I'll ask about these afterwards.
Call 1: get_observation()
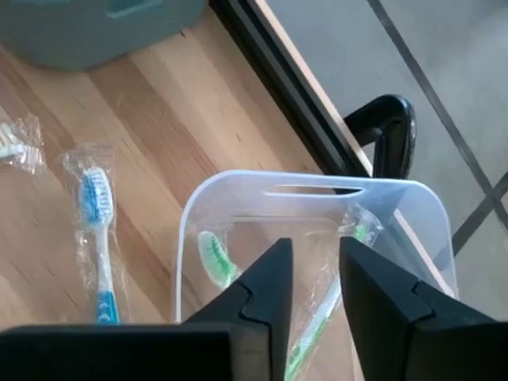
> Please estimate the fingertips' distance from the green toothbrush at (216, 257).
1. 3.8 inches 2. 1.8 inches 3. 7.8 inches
1
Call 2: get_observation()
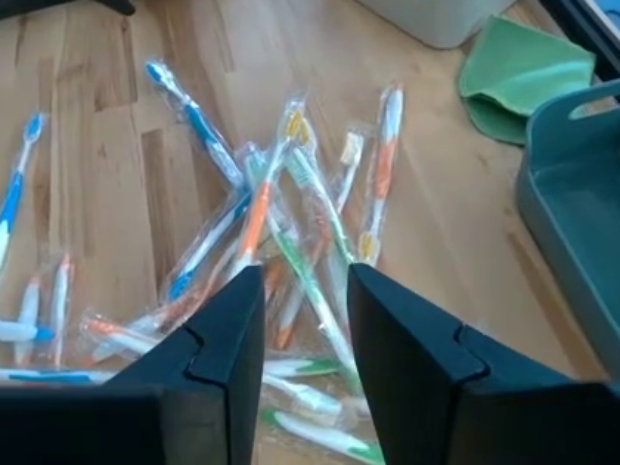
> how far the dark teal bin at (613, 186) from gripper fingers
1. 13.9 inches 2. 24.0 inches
1
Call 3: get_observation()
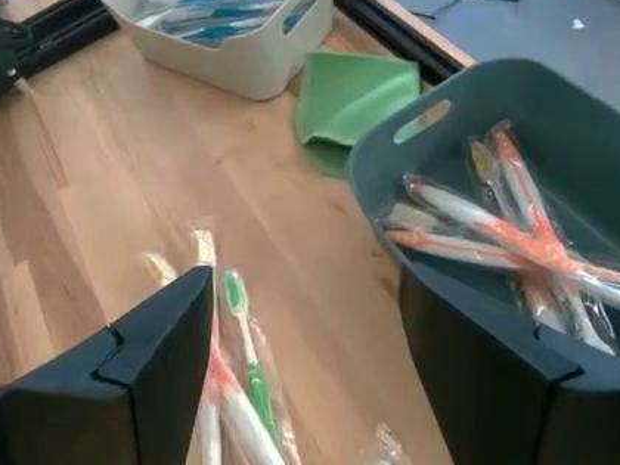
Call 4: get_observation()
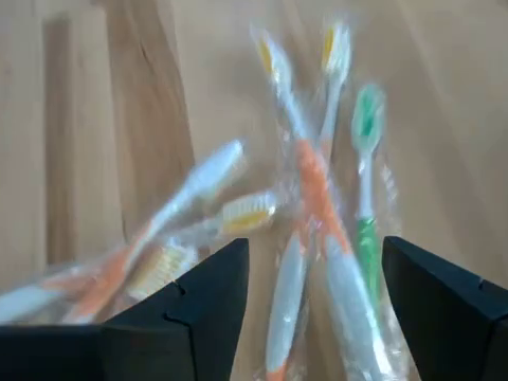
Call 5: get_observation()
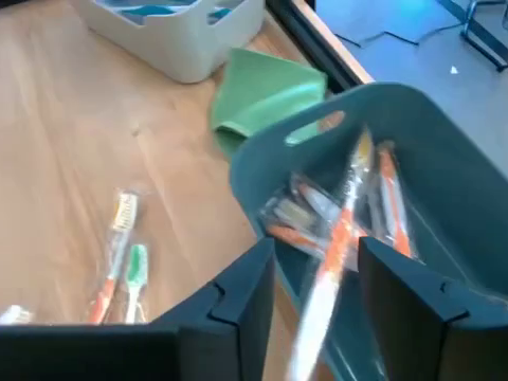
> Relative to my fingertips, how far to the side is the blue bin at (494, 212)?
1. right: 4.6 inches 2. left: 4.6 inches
1
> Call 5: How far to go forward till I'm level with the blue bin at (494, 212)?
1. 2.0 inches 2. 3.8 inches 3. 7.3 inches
2
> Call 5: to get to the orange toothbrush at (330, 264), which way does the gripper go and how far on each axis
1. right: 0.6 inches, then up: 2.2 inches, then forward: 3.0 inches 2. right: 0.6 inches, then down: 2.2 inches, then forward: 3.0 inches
2
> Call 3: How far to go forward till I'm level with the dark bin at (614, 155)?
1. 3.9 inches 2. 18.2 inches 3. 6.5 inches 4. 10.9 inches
3
